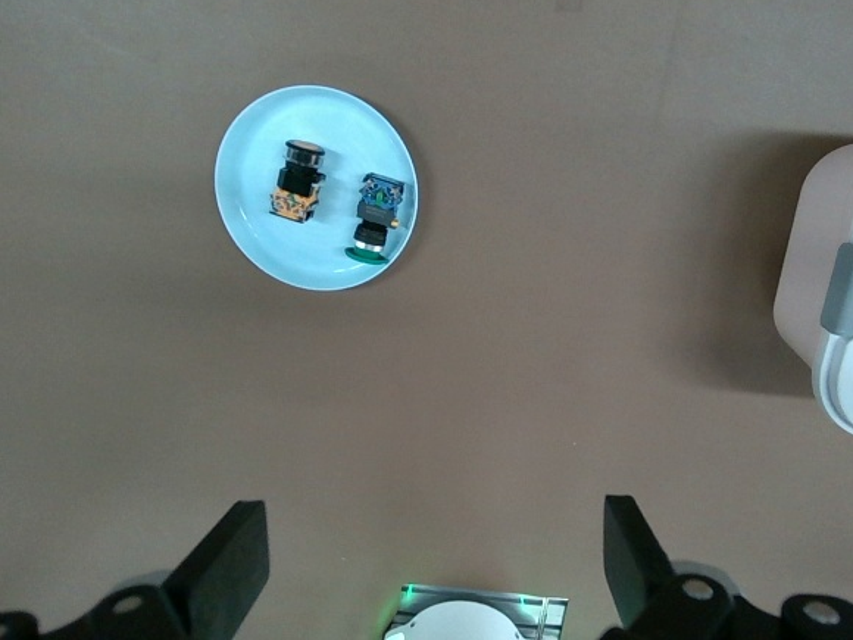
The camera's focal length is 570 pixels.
Where, left or right, would the orange switch near (x=297, y=184) be in a left-right mirrored copy of the picture?
Answer: right
Turning the image 90 degrees clockwise, in which half would the plate near (x=261, y=239) land, bottom or top?
Answer: top
If the plate near (x=261, y=239) were pushed directly toward the centre of the photo, which way would it move in the image, left or right?
Answer: right
